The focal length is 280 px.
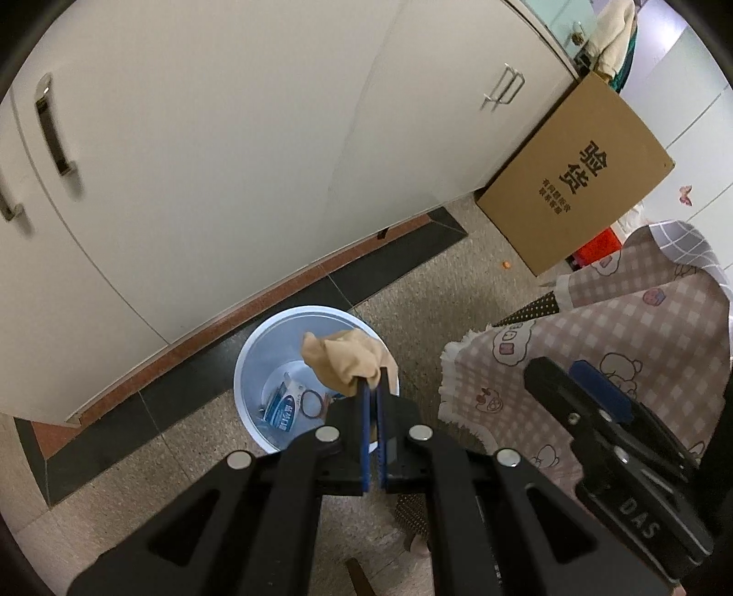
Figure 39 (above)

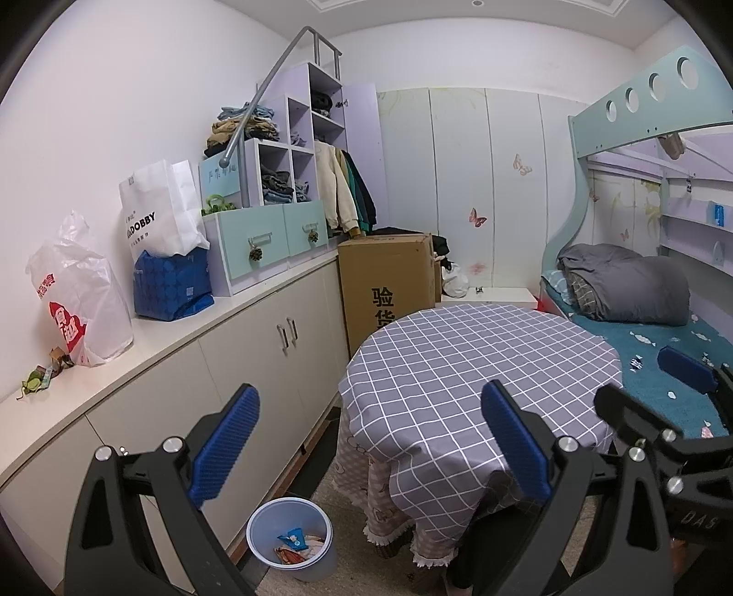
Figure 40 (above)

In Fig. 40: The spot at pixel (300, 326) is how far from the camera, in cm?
114.0
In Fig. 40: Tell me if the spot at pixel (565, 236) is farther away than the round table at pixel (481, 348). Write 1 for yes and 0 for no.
1
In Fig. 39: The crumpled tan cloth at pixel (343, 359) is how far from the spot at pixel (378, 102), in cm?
37.1
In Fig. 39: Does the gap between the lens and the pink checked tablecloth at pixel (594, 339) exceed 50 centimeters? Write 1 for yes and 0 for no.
0
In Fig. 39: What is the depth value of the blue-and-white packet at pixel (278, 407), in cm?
55.4
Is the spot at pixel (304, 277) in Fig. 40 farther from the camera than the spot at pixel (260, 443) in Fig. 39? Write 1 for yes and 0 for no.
1
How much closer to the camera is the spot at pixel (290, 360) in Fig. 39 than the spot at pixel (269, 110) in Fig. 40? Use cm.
47.1
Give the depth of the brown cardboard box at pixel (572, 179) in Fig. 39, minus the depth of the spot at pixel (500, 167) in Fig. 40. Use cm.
-83.1
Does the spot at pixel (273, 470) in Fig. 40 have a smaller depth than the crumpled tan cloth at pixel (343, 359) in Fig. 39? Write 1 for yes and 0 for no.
0
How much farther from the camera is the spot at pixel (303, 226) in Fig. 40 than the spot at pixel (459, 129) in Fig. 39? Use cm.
77.2
